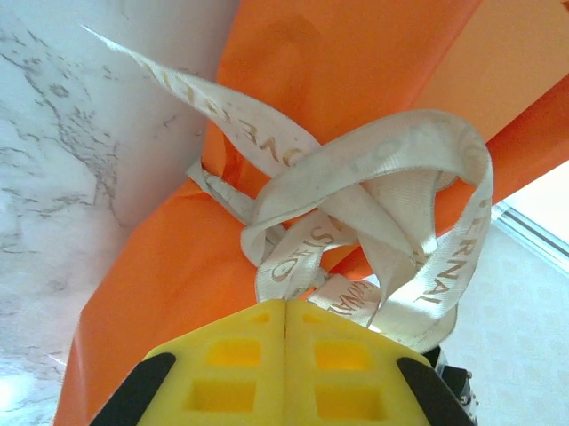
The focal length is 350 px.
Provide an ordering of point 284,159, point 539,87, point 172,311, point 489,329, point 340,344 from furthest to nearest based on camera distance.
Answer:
1. point 489,329
2. point 539,87
3. point 172,311
4. point 284,159
5. point 340,344

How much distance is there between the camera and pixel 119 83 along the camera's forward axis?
0.420ft

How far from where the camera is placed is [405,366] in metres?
0.062

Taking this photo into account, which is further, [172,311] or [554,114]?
[554,114]

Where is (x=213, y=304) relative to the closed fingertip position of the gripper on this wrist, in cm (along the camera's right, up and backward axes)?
(-2.6, -0.4, -3.0)

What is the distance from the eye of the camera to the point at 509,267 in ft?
2.282

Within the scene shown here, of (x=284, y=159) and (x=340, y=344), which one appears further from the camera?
(x=284, y=159)

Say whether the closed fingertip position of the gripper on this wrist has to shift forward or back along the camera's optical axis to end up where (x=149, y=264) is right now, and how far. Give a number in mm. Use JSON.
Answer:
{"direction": "forward", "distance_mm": 36}

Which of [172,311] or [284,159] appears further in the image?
[172,311]

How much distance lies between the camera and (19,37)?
4.08 inches

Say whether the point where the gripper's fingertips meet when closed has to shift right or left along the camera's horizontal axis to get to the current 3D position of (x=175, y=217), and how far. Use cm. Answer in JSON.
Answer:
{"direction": "left", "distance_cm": 4.2}

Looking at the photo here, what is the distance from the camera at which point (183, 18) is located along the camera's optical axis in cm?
12.6

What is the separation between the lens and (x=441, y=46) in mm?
110

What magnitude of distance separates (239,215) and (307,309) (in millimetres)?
53

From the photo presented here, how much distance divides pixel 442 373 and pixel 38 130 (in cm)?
28.2

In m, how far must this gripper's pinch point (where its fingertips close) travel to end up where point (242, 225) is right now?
0.047

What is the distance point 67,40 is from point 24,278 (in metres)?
0.109

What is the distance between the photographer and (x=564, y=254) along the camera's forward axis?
66.4 cm

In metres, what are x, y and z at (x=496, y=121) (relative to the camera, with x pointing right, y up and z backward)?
(0.096, 0.041, -0.156)

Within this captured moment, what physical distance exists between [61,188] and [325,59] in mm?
115

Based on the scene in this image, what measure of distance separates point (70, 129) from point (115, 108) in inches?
0.69

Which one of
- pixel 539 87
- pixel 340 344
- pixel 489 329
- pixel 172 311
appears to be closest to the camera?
pixel 340 344

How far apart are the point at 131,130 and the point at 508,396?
0.737 meters

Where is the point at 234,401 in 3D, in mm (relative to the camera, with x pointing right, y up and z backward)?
(-9, -34, -61)

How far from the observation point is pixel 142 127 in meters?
0.144

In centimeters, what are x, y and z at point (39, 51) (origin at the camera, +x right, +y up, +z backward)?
(-7.7, 5.0, -10.8)

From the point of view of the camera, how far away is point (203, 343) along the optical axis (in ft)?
0.227
